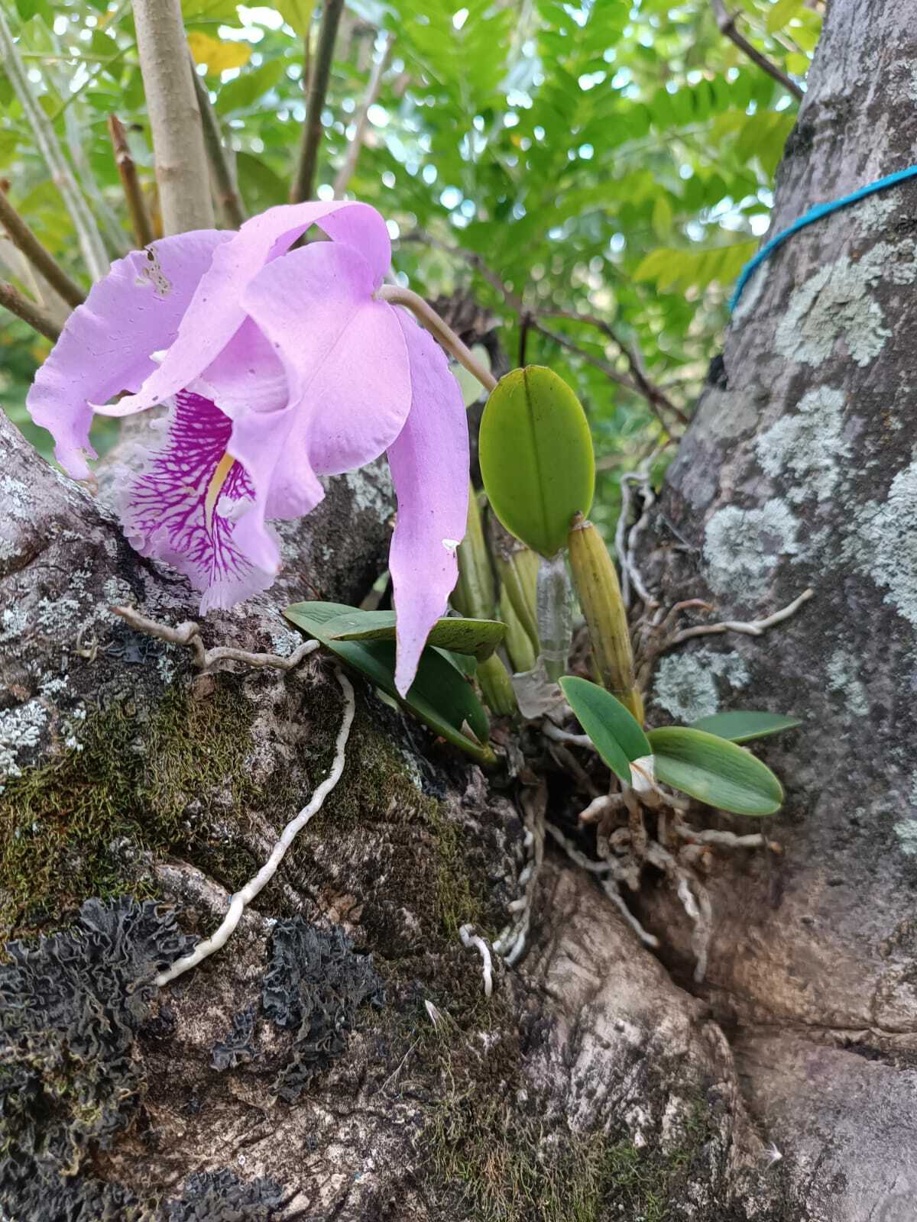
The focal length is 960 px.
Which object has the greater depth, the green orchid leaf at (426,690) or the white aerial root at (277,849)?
green orchid leaf
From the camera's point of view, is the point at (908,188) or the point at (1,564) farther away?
point at (908,188)
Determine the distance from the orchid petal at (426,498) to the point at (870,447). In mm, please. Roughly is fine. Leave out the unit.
176
